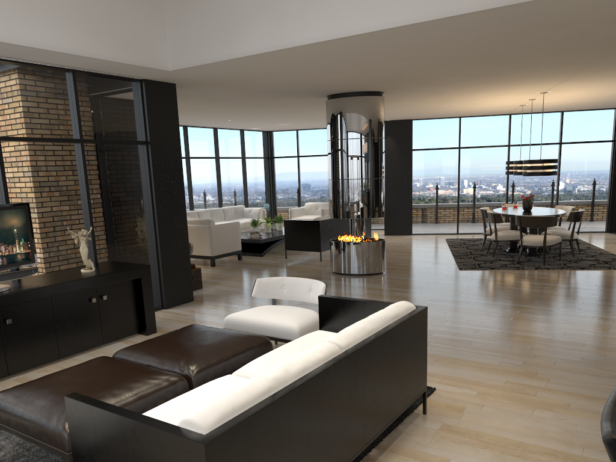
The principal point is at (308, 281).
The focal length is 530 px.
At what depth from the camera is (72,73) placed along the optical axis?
17.8 feet

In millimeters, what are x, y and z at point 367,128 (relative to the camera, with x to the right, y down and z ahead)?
(881, -2260, 7820)

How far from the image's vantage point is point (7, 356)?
446cm

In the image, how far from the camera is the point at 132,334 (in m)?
5.51

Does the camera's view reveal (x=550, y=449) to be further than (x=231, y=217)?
No

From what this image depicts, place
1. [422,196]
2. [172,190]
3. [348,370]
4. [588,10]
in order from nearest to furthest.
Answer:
[348,370], [588,10], [172,190], [422,196]

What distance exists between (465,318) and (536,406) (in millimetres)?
2205

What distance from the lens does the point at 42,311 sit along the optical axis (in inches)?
184

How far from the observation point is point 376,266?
325 inches

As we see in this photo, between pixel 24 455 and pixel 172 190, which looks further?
pixel 172 190

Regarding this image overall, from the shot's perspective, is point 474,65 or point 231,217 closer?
point 474,65

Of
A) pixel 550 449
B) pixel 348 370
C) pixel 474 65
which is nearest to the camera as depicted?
pixel 348 370

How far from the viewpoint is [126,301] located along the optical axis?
5414 millimetres

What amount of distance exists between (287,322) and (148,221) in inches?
117

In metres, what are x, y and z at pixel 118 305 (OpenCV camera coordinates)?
(-1.91, 0.24, 5.34)

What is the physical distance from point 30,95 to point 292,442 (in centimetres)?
463

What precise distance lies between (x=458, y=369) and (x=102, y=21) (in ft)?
14.8

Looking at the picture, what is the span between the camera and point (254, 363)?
3.18 meters

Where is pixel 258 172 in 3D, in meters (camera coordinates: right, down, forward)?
(-1.32, -2.94, 14.32)

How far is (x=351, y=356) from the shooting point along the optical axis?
102 inches

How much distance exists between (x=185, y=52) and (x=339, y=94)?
2.92m

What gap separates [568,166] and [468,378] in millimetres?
9794

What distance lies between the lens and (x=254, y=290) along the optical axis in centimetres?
491
